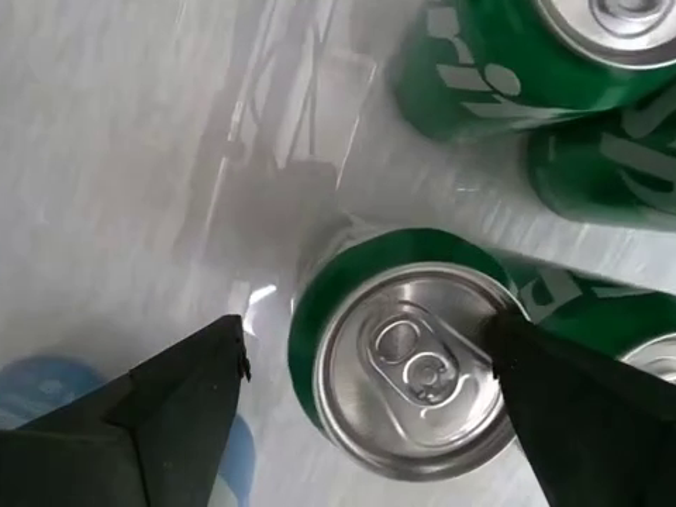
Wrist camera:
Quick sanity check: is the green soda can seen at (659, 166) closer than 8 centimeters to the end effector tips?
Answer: no
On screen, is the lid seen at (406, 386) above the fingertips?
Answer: no
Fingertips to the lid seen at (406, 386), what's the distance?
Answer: ~1.5 centimeters
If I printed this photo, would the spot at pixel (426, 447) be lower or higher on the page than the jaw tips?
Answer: lower
